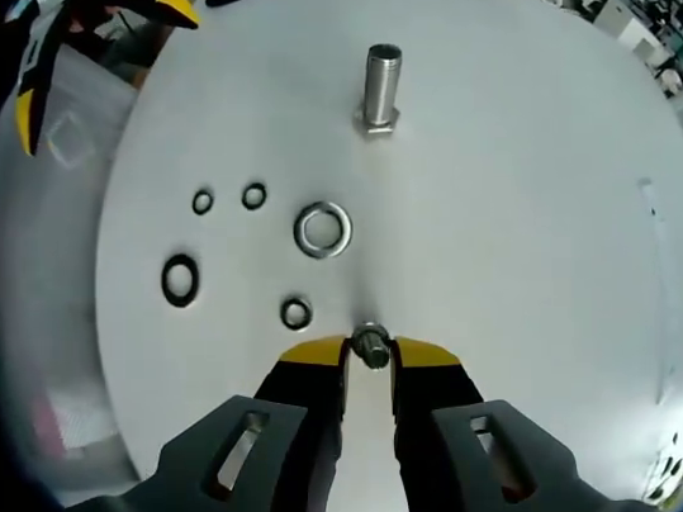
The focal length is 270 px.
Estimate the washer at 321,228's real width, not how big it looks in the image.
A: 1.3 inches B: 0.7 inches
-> A: 1.3 inches
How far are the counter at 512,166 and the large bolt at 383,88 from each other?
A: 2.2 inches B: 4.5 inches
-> B: 4.5 inches
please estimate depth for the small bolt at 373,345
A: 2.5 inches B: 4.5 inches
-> B: 4.5 inches
